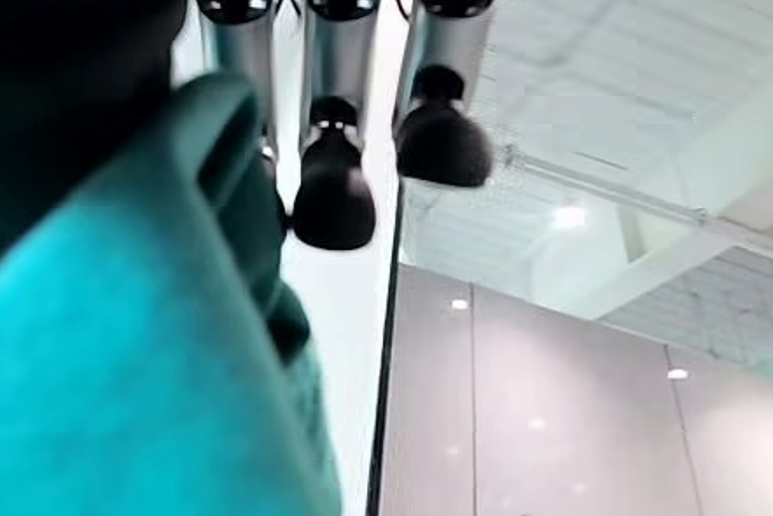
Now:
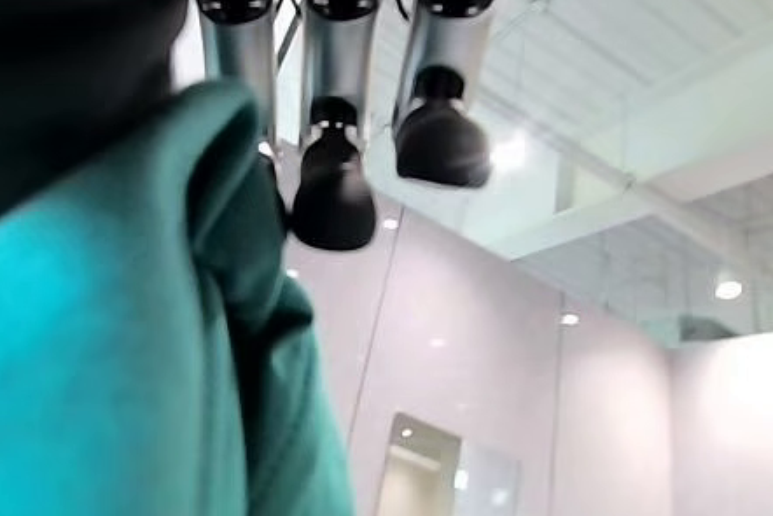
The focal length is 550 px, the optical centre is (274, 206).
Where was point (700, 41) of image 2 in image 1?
[730, 68]
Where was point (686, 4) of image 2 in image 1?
[705, 38]
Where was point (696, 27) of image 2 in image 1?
[722, 56]
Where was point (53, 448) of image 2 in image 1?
out of view
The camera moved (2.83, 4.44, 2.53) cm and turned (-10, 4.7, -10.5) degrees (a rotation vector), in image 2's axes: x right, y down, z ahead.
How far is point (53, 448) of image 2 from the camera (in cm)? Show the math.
Same point in image 1: out of view, so can't triangulate
Depth ≈ 5.4 cm
